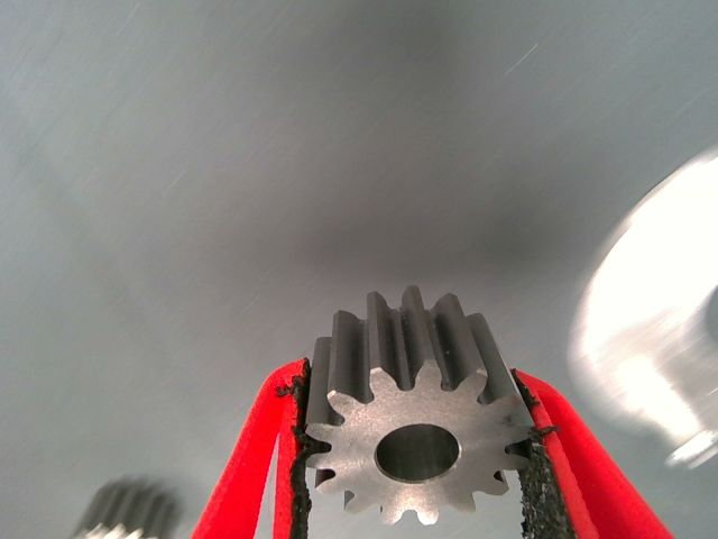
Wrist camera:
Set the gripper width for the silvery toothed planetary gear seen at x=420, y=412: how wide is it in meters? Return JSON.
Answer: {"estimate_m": 0.038}
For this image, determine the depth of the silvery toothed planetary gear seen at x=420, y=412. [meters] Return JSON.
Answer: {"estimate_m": 0.073}
